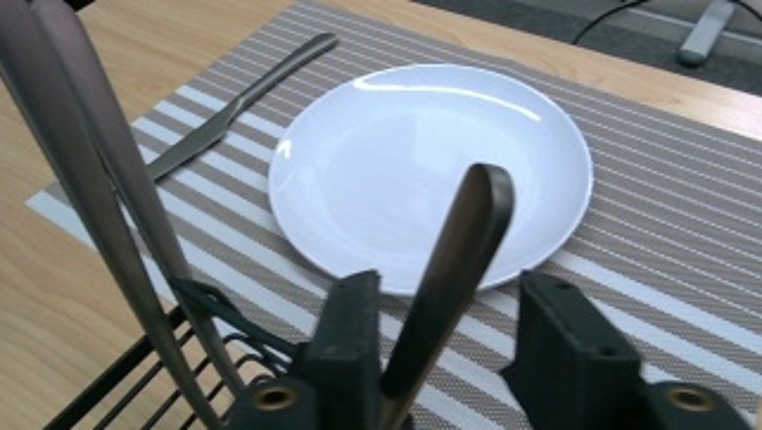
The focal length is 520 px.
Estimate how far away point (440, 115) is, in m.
0.37
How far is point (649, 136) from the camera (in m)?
0.35
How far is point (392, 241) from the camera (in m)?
0.31
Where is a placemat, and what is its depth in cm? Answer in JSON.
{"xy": [684, 250], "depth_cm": 29.7}
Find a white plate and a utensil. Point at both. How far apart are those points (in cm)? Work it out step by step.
White plate: at (378, 148), depth ≈ 35.5 cm
Utensil: at (200, 136), depth ≈ 37.6 cm
Offset in the image plane ≈ 13.2 cm
Depth offset = 37.6 - 35.5 = 2.1 cm
Total distance = sqrt(offset in the image plane^2 + depth offset^2) = sqrt(13.2^2 + 2.1^2) = 13.4 cm
